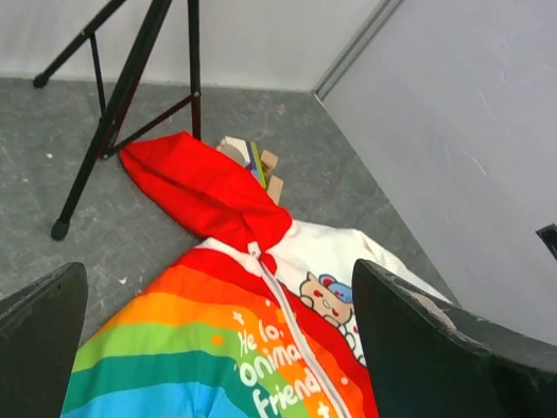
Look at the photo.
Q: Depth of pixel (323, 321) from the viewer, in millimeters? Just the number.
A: 657
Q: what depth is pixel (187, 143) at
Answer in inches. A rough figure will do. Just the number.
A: 25
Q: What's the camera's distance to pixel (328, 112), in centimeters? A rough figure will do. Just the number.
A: 109
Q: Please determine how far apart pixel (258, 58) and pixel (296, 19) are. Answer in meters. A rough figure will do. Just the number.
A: 0.10
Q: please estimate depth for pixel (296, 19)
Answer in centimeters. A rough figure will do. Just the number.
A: 87
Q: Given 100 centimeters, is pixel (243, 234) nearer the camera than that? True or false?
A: True
